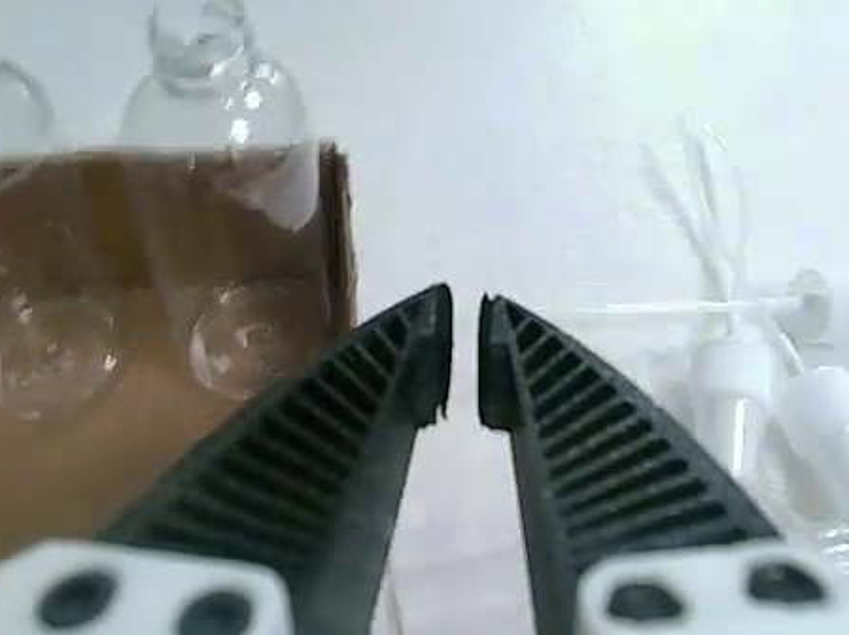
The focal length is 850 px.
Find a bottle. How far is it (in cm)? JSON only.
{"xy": [218, 140], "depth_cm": 18.3}
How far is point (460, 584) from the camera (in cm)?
21.5
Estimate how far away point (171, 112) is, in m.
0.179
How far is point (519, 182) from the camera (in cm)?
31.2
